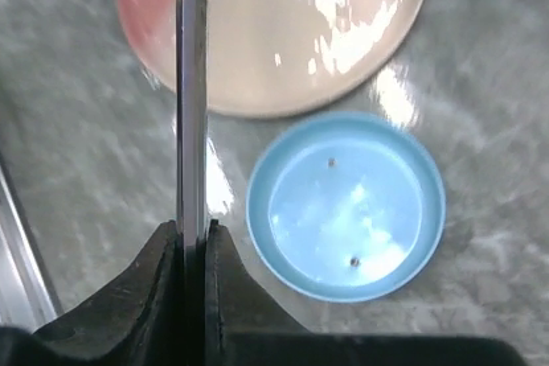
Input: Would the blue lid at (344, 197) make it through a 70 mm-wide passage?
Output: no
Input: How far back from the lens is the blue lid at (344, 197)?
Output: The blue lid at (344, 197) sits about 0.324 m away.
